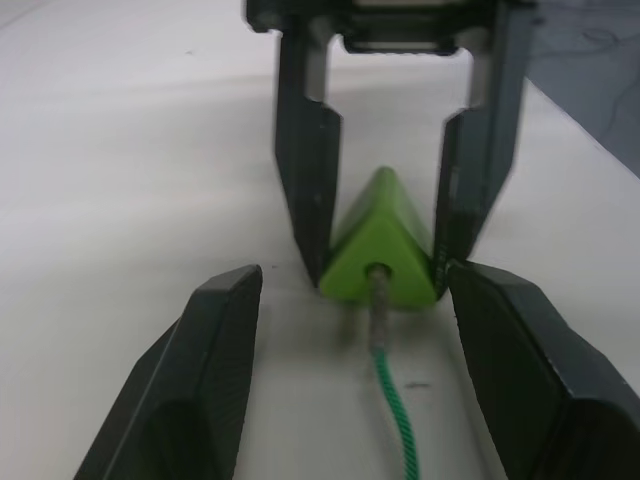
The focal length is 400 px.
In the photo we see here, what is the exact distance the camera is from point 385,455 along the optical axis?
0.272 ft

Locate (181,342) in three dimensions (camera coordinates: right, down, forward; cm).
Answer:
(-2.2, 1.6, 6.3)

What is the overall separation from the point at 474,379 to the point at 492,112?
0.195 feet

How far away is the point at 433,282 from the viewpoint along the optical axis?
10.3 centimetres

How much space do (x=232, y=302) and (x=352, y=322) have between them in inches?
1.68

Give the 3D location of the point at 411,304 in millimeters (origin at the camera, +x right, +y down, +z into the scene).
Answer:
(25, 18, 107)

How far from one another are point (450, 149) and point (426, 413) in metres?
0.06

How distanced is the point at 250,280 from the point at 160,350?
0.087ft

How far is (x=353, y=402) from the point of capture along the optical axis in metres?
0.09

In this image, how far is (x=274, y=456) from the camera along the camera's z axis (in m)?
0.08

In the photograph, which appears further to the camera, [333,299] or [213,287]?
[333,299]

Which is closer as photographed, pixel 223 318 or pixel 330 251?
pixel 223 318

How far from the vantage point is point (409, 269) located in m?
0.10

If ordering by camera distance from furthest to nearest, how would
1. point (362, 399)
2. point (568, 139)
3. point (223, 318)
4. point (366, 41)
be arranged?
1. point (568, 139)
2. point (366, 41)
3. point (362, 399)
4. point (223, 318)

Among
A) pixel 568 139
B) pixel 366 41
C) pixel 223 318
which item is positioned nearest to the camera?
pixel 223 318

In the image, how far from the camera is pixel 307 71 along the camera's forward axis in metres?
0.10

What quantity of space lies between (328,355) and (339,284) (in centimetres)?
1.9

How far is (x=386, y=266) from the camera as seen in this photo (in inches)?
4.01

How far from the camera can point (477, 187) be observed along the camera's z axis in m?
0.09

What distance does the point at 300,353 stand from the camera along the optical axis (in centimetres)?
10.2

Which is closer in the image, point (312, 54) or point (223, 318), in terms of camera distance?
point (223, 318)

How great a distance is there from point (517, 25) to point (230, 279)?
85 mm

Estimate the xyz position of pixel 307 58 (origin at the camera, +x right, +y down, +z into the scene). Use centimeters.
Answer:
(-0.3, -4.6, 10.1)
